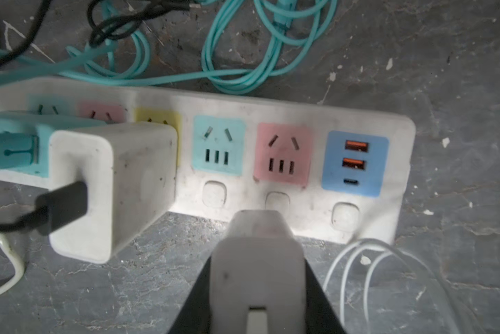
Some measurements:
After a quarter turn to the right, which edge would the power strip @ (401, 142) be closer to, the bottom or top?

Bottom

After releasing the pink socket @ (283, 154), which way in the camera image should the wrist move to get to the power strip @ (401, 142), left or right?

Right

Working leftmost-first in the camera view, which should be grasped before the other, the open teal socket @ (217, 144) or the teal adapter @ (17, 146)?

The teal adapter

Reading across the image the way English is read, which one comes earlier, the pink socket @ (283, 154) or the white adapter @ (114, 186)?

The white adapter

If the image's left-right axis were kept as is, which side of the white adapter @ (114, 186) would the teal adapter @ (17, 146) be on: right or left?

Left

